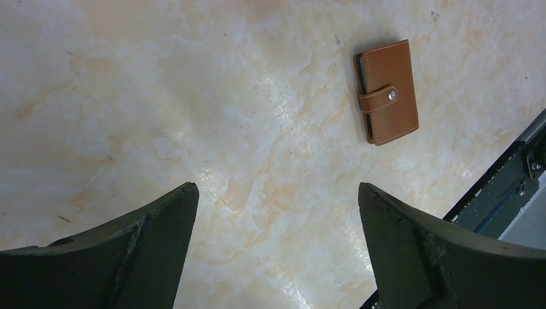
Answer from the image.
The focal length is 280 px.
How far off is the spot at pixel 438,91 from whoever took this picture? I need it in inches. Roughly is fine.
14 in, roughly.
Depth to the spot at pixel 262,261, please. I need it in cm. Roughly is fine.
Roughly 29 cm from the viewpoint.
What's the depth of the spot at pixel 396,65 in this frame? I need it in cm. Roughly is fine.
Its depth is about 30 cm.
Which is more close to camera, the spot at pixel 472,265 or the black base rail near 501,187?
I'd say the spot at pixel 472,265.
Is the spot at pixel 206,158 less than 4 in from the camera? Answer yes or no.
No.
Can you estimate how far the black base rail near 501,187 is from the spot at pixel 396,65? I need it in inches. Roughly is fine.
About 13 in.
